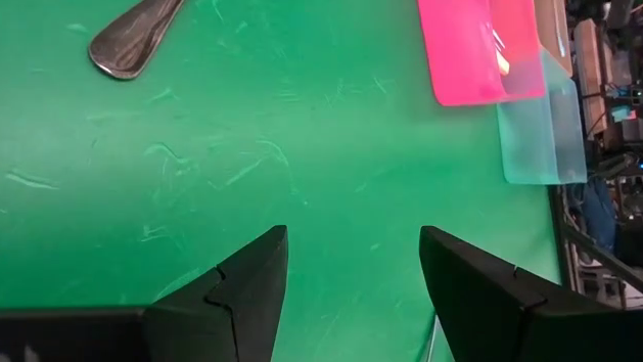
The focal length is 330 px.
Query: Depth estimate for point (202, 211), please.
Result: About 165 millimeters.
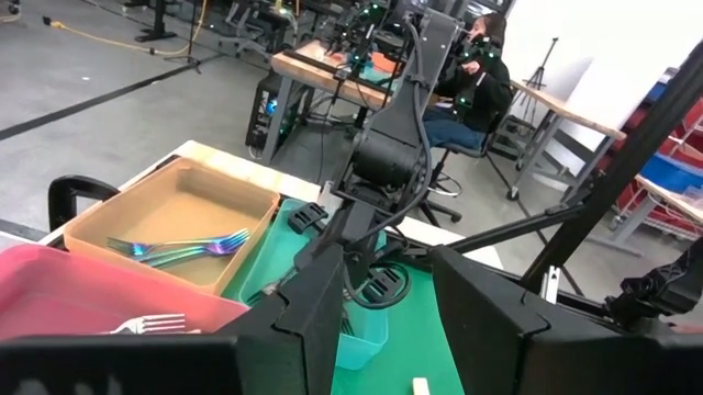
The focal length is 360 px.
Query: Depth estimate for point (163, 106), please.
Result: About 2741 millimeters.
